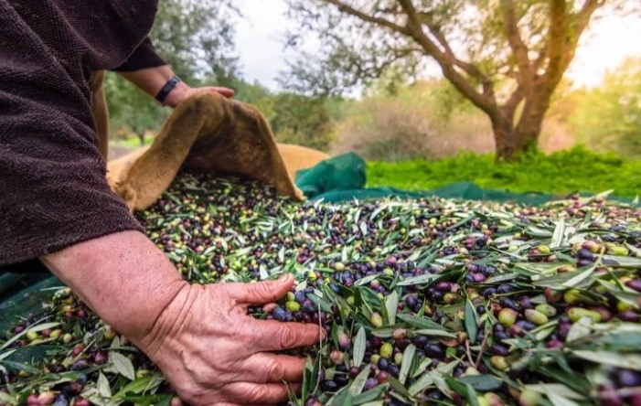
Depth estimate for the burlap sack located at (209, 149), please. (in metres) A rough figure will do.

1.3

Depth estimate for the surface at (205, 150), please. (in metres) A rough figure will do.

1.3

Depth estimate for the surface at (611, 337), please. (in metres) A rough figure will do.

0.5

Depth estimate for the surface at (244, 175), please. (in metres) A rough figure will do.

1.4

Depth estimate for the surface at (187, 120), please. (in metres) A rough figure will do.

1.2

